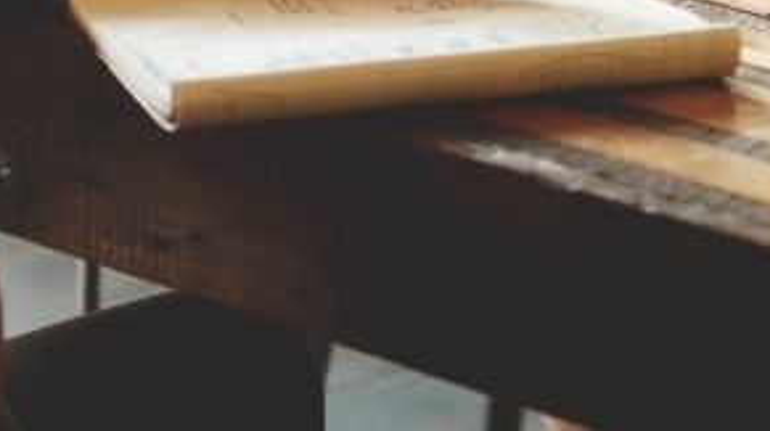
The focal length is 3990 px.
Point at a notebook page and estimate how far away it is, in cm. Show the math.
Position in the image: (390, 38)
Edge pixels: (104, 48), (734, 33)
Span in the image = sqrt((734 - 104)**2 + (48 - 33)**2) = 630 px
Real span ~ 23.5 cm
Depth = focal length * real span / span in the image = 3990 * 23.5 / 630 = 148.8 cm
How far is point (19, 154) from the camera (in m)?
1.558
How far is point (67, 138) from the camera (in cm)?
154.0
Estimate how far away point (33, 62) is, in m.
1.539
